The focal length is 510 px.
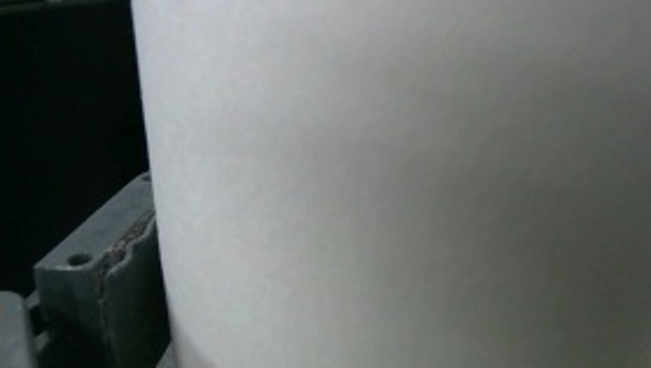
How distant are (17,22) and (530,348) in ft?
4.170

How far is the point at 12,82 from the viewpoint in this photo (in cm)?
110.3

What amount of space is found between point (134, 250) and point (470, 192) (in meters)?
0.049

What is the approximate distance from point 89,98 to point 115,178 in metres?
0.216

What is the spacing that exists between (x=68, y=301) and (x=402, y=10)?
0.056m

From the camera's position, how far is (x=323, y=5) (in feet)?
0.145

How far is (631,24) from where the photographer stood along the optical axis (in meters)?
0.041

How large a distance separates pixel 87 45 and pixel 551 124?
1.317 m

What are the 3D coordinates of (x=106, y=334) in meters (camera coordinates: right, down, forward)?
(-0.029, 0.020, 0.070)

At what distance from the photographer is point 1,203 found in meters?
1.151

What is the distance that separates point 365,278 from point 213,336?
0.076ft

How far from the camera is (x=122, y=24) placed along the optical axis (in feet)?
4.066

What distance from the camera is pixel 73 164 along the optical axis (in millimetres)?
1243

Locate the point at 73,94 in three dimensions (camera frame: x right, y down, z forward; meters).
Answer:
(-0.579, -0.209, 1.199)

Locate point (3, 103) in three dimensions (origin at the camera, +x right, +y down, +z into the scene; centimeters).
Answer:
(-67.6, -17.1, 110.3)

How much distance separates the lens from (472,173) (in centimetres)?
4.7

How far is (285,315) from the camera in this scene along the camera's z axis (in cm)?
5.7

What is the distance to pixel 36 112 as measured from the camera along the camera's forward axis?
1.154 meters
